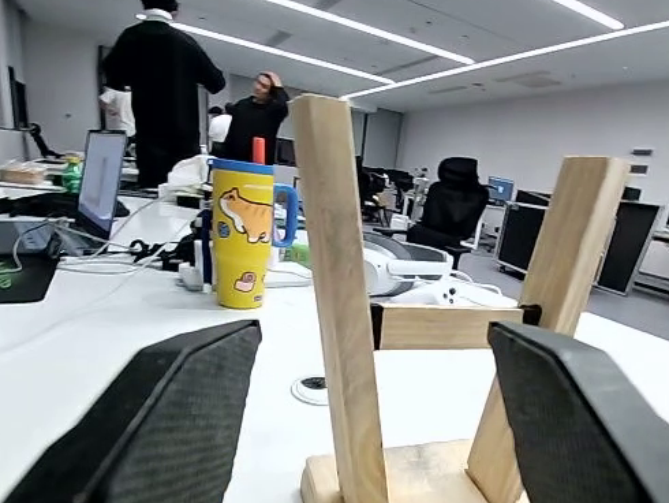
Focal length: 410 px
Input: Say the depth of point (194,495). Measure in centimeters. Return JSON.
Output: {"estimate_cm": 6.7}
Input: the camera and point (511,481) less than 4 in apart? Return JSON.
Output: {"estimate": false}
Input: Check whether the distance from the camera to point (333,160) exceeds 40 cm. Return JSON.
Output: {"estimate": false}
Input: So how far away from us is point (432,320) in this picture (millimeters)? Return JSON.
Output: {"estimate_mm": 217}
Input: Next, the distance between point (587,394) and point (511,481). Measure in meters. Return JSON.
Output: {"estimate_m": 0.214}
